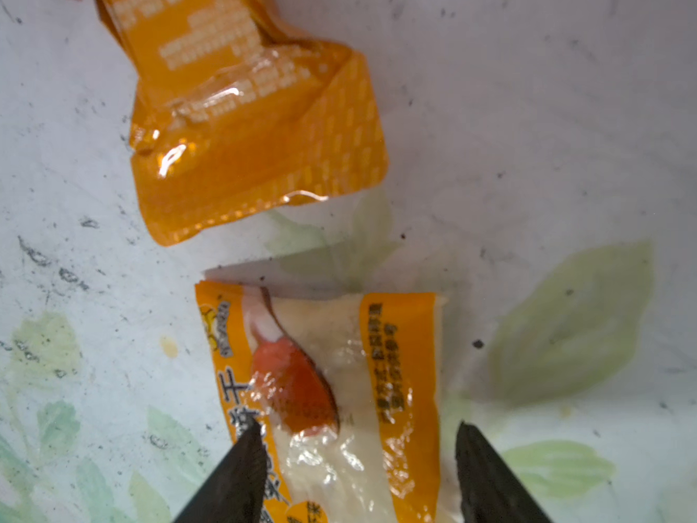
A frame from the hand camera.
The hand-frame displacement from the fingertips to the orange packet at [237, 104] is 1.0 inches left, 3.1 inches up and 0.8 inches forward.
Looking down the gripper's axis, the fingertips are behind the orange-white packet at [330, 376] by 0.3 inches.
To line the gripper up with the orange-white packet at [330, 376], it needs to move 0.3 inches left.
